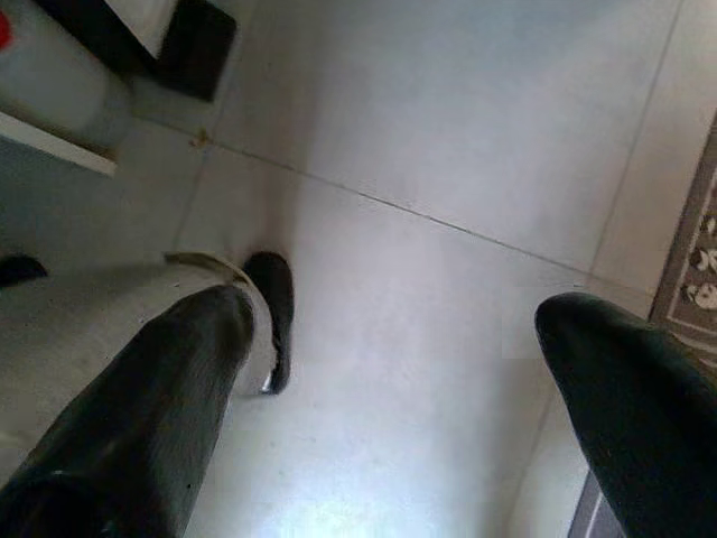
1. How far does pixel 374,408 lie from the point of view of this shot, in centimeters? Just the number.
63.3
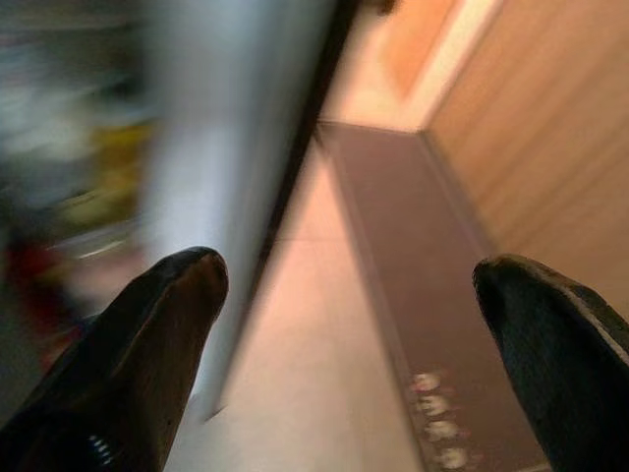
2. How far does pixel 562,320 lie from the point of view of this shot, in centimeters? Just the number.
6.9
